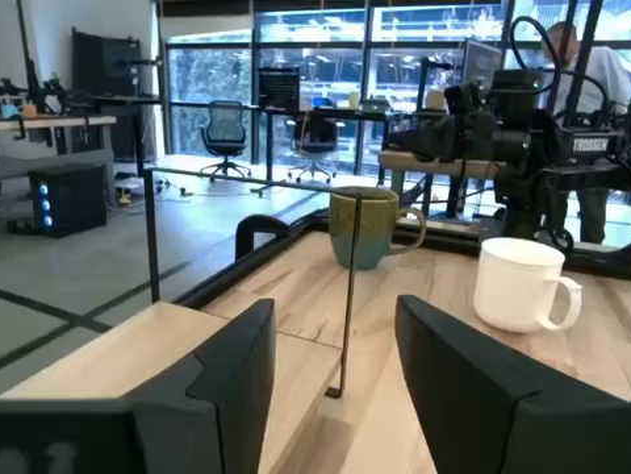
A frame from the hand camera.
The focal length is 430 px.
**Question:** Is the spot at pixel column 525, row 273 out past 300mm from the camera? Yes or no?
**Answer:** yes

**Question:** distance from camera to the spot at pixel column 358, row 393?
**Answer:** 376mm

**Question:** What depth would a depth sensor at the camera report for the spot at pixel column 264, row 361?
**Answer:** 86mm

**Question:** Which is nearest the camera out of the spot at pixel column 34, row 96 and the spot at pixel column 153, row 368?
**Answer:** the spot at pixel column 153, row 368

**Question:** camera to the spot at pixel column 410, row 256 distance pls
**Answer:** 717mm

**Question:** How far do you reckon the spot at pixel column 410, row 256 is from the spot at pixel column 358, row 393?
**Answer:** 376mm

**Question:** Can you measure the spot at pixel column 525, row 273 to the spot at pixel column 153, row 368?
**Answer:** 377mm

